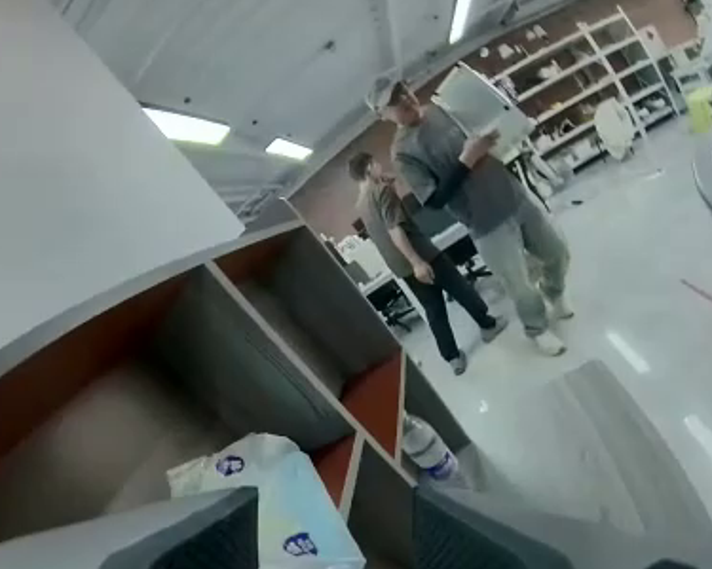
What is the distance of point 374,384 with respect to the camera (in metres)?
0.44

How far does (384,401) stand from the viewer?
0.38 meters

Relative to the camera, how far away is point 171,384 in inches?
9.86

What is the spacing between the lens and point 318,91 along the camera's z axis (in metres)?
3.40

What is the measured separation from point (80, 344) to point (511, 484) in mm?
600

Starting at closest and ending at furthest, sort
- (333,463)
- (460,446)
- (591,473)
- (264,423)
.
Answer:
(333,463) → (264,423) → (591,473) → (460,446)

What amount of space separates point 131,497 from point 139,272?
25.4 cm

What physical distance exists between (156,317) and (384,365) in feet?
1.19

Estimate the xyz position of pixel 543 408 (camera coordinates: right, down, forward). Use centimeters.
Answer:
(38.8, 23.2, 49.0)

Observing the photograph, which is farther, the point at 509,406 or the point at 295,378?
the point at 509,406

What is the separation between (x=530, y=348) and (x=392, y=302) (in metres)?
1.70

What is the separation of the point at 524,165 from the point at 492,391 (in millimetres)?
2981

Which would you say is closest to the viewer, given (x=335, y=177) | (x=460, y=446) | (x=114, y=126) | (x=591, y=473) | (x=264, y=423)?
(x=264, y=423)

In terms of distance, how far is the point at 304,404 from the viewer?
0.24 metres

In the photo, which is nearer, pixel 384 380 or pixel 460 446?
pixel 384 380

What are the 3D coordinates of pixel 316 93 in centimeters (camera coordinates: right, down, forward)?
(-45.5, -240.2, 340.9)

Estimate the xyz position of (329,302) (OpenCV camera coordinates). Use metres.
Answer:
(-0.045, 0.030, 0.487)

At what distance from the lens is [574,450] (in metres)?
0.37

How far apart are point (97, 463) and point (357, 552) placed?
0.21 meters

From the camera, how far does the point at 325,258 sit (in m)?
0.47

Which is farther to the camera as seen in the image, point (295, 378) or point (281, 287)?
point (281, 287)

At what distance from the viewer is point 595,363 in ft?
1.63

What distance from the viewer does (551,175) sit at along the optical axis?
348.6 centimetres
